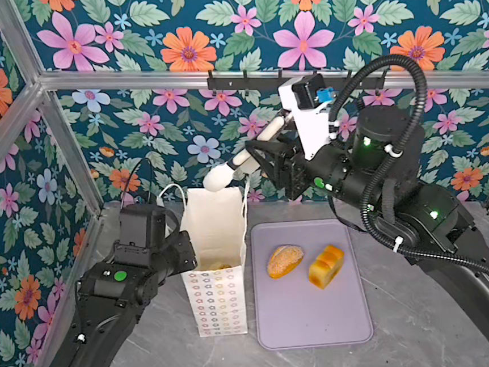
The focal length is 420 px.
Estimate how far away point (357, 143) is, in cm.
44.7
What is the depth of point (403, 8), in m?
0.841
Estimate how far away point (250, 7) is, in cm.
83.7
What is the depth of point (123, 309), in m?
0.513
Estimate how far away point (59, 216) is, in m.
1.096
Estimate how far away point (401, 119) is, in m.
0.433
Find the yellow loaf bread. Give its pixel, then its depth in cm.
(324, 271), 100.1 cm
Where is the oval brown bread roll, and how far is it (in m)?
(283, 260), 1.038 m
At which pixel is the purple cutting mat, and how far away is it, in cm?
(290, 311), 99.8 cm
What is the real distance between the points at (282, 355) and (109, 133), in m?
0.714
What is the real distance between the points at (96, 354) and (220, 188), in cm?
31.6
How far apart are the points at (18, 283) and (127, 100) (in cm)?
49.2
